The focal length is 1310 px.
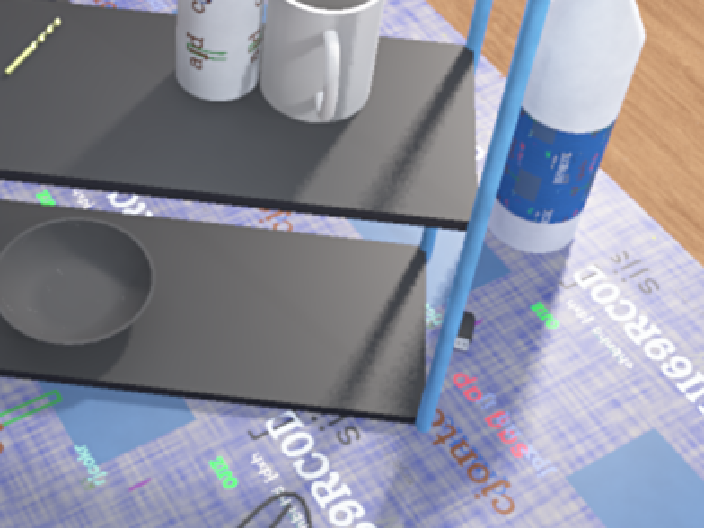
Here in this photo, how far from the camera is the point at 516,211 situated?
1.197m

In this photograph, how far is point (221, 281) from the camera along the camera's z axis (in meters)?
1.151

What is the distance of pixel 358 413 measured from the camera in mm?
1084

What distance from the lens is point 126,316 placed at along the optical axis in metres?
1.096

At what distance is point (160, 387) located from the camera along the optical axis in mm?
1072

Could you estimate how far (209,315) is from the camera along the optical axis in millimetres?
1125

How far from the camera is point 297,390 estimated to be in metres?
1.086

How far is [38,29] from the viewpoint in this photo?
3.219ft

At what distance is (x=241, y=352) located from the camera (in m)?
1.104
